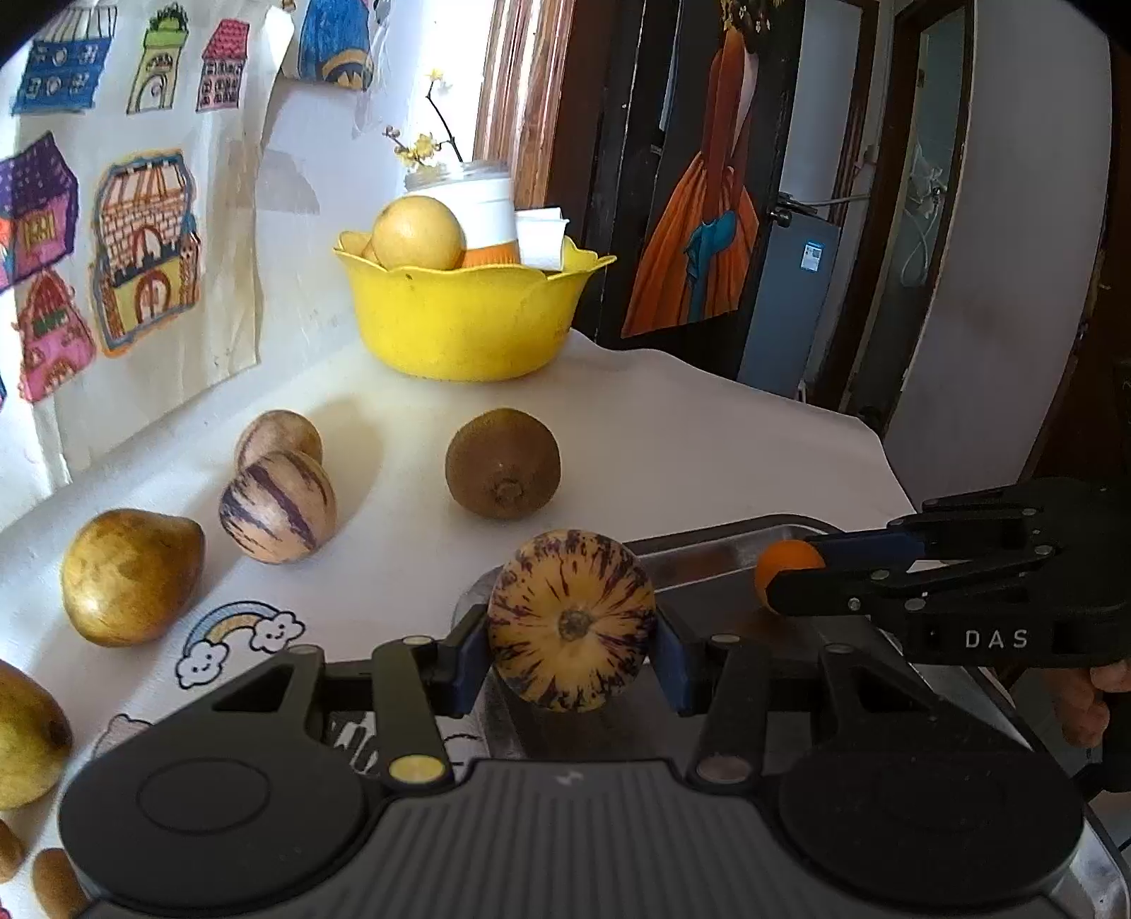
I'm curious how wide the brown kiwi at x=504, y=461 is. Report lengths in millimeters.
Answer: 53 mm.
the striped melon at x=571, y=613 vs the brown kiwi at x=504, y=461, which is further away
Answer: The brown kiwi.
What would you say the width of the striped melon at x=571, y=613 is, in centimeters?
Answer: 4.2 cm.
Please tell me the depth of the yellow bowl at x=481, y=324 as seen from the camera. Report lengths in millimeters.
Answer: 323 mm.
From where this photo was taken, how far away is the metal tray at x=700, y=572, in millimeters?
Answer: 233 mm.
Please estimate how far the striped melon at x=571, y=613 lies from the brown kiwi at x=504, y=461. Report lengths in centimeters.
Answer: 11.5 cm.
